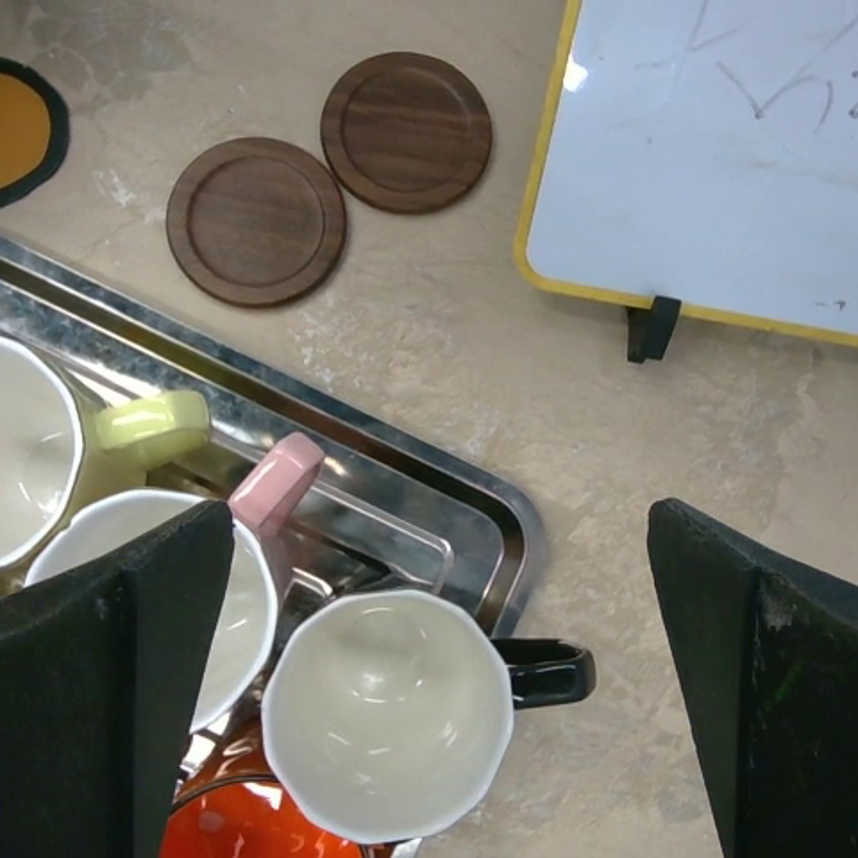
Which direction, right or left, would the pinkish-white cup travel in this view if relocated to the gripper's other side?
right

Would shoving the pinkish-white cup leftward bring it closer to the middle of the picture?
no

